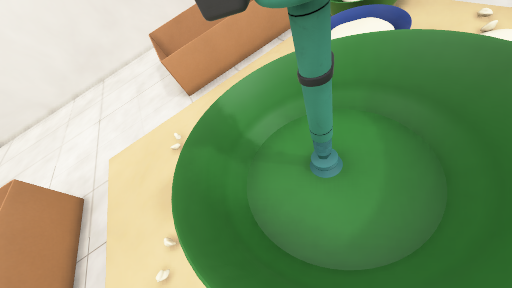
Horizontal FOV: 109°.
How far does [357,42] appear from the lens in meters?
0.203

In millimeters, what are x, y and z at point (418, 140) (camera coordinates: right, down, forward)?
(154, -3, 175)

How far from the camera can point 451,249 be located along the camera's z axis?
0.363ft

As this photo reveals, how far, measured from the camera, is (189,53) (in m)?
0.882

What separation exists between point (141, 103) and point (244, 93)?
1.180 metres

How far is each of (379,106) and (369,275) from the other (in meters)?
0.170

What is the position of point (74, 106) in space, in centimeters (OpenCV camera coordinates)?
(-150.5, -31.1, 152.9)

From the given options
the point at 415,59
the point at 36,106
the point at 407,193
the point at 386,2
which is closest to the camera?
the point at 407,193

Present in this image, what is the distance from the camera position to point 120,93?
135.9 centimetres

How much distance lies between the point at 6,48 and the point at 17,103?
1.404 ft

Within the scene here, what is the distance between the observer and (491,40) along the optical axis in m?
0.126

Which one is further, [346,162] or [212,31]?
[212,31]

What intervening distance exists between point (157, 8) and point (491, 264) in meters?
2.052

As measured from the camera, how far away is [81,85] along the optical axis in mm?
1584

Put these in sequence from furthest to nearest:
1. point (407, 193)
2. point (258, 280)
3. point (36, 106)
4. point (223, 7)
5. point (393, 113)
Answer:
point (36, 106) → point (393, 113) → point (407, 193) → point (258, 280) → point (223, 7)

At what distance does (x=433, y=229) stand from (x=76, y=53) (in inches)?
85.08

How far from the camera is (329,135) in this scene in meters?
0.146

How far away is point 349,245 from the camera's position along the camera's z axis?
0.142 m

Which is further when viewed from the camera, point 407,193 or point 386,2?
point 386,2

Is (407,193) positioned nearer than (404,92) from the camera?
Yes

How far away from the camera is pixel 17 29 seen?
4.061ft

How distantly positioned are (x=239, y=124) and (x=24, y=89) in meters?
2.176

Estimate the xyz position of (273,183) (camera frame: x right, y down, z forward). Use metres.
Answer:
(0.019, 0.044, 0.205)
